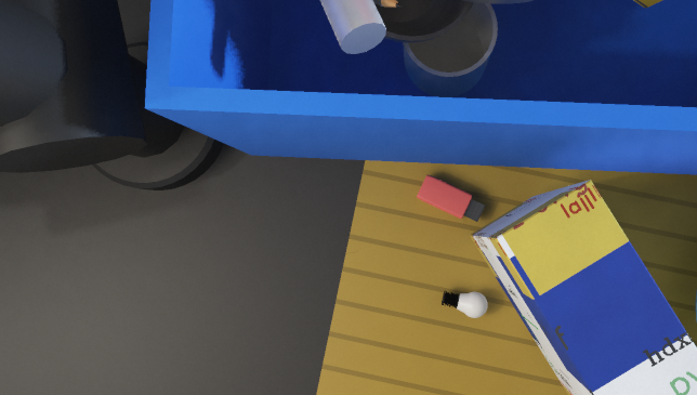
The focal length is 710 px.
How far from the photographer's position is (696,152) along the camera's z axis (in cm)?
40.2

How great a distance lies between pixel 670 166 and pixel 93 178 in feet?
1.444

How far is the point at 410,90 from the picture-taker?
1.836 feet

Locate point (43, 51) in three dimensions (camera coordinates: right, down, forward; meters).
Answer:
(-0.150, -0.072, 0.363)

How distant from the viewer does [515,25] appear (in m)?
0.554

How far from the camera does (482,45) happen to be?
1.810 ft

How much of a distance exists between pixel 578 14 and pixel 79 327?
1.528 feet

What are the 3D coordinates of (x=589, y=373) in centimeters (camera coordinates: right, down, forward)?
(12.3, 9.0, 35.6)

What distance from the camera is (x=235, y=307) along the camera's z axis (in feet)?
1.868

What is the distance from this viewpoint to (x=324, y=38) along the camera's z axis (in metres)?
0.568

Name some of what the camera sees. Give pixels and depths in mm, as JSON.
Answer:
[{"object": "plug", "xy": [449, 198], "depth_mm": 541}, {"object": "bulb", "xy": [467, 303], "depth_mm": 533}]

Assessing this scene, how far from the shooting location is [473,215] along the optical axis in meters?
0.542

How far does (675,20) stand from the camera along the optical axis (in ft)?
1.776

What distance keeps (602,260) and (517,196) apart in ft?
0.641
